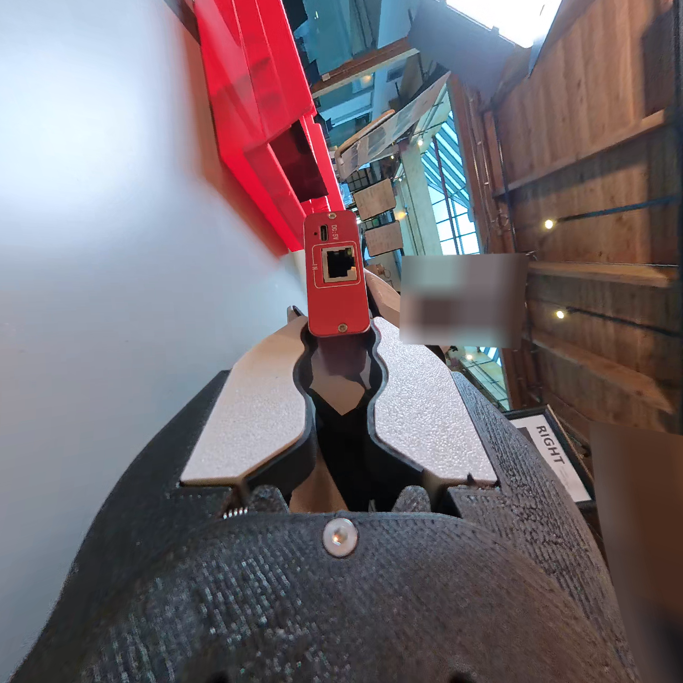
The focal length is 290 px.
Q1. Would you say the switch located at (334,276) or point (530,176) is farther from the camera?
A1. point (530,176)

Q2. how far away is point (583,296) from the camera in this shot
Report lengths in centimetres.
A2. roughly 375.6 centimetres

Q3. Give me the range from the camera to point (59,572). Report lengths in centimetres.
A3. roughly 8.1 centimetres

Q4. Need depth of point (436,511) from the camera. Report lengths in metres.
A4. roughly 0.066 metres

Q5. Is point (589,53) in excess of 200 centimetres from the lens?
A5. yep

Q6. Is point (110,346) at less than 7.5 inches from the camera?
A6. yep

